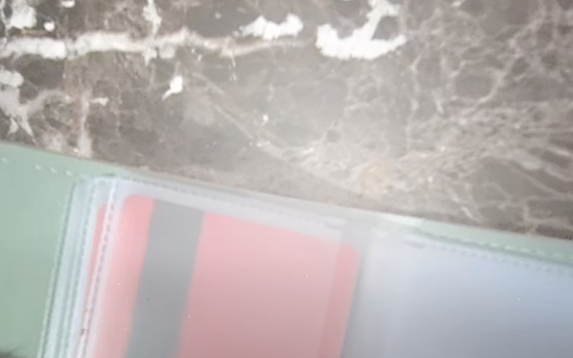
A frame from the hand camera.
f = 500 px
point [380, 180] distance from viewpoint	127 millimetres
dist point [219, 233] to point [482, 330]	60 millimetres
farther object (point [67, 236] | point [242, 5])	point [242, 5]
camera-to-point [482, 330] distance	111 millimetres
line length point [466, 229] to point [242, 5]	77 millimetres
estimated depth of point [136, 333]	107 millimetres
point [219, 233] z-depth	114 millimetres
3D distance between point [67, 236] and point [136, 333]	27 millimetres
